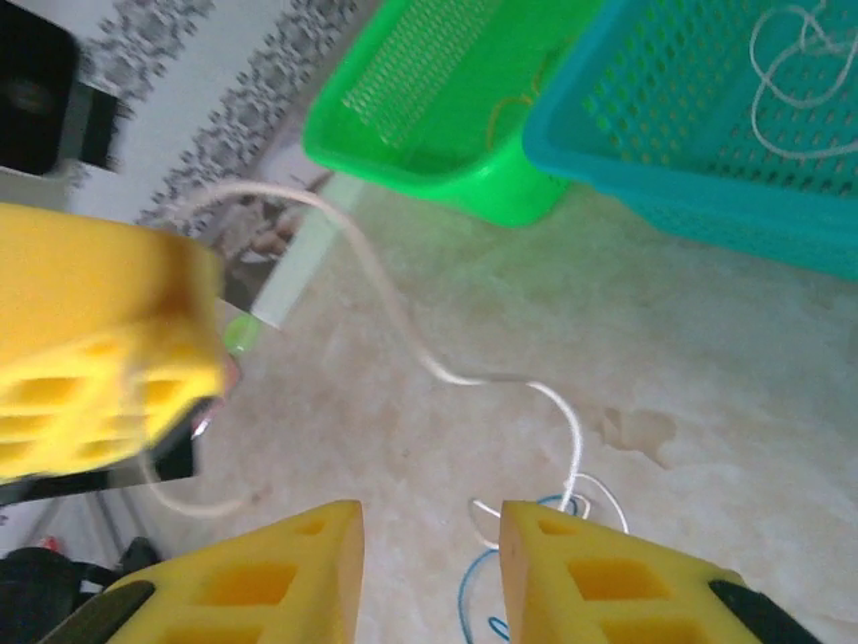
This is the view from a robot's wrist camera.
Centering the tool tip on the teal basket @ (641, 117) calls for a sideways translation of 12 cm to the right.
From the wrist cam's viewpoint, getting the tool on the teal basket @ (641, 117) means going up.
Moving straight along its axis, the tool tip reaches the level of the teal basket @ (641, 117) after 26 cm.
